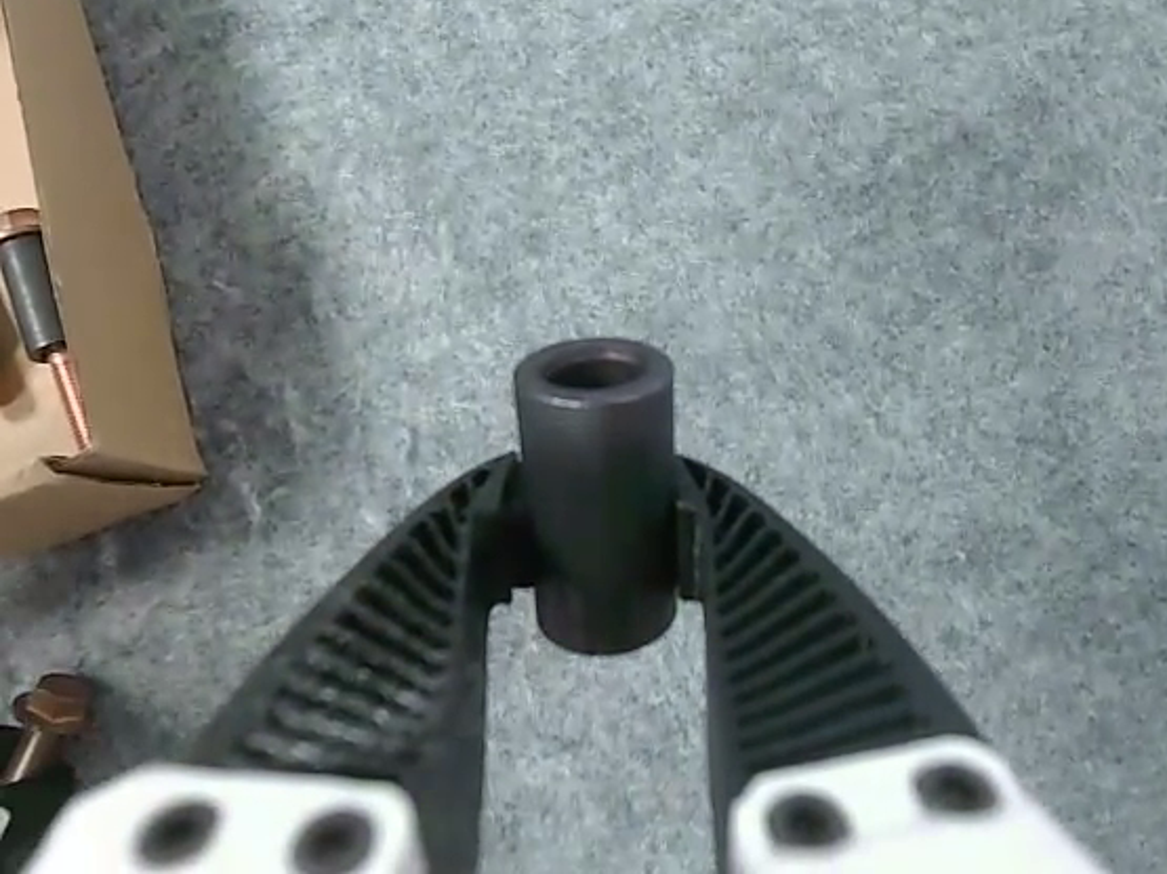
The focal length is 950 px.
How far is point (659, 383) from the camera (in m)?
0.122
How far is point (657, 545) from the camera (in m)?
0.126
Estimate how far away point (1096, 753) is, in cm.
24.6
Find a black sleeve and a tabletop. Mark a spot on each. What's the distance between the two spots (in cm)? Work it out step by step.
Black sleeve: at (594, 435), depth ≈ 11.8 cm
Tabletop: at (1010, 181), depth ≈ 27.4 cm
Offset in the image plane ≈ 12.4 cm
Depth offset = 27.4 − 11.8 = 15.6 cm
Distance = √(offset in the image plane² + depth offset²) = √(12.4² + 15.6²) = 19.9 cm
